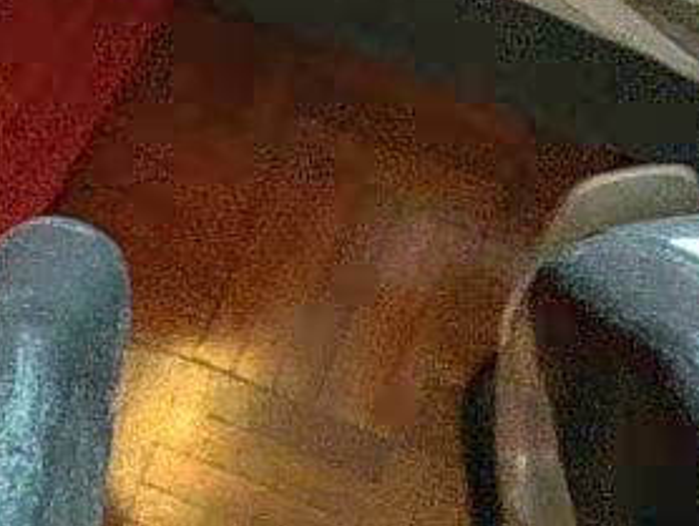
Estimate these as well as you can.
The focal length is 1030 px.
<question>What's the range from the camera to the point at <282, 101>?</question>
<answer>Approximately 60.9 centimetres.</answer>
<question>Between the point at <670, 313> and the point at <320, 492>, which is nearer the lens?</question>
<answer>I'd say the point at <670, 313>.</answer>
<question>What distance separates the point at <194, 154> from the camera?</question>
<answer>Its depth is about 61.1 centimetres.</answer>
